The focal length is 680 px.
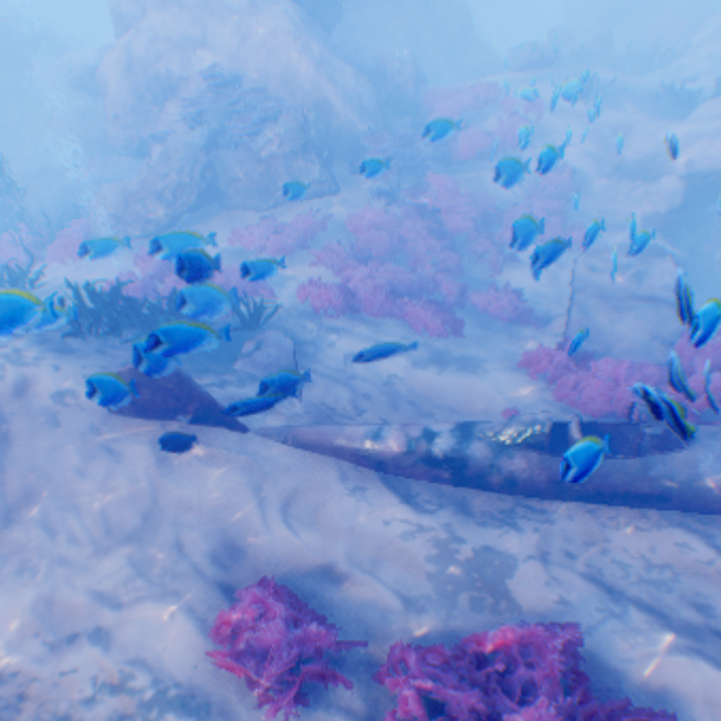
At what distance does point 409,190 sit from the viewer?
734 inches

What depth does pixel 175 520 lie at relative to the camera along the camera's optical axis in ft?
26.2

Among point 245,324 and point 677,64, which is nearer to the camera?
point 245,324

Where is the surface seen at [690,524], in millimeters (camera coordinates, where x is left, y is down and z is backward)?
(-4033, 2070, -8457)

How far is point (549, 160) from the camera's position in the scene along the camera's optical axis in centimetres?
801

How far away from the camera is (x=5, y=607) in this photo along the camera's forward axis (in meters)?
7.28

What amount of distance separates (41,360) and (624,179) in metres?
18.3

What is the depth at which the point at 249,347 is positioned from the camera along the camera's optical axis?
11.3 m

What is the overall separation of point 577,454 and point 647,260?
9872mm

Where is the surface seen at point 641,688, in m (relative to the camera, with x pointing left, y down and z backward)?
(-2.75, 3.23, -6.44)

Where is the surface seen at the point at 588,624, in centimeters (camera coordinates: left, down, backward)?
(-243, 286, -711)

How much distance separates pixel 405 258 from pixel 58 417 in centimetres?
1036

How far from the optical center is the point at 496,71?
34.6 meters

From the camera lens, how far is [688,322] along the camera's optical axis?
631 cm

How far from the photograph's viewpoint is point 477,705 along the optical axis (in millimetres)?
5686

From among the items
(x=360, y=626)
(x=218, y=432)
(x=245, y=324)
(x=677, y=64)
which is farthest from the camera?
(x=677, y=64)

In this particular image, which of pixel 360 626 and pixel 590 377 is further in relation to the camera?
pixel 590 377

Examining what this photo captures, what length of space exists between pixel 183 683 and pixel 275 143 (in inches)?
616

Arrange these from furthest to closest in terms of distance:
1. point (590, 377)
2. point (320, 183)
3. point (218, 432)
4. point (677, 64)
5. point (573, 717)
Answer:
1. point (677, 64)
2. point (320, 183)
3. point (590, 377)
4. point (218, 432)
5. point (573, 717)

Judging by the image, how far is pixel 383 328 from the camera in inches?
529

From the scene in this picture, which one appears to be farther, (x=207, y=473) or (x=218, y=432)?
(x=218, y=432)

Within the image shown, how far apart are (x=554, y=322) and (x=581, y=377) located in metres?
4.52

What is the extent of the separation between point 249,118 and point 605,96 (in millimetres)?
12783
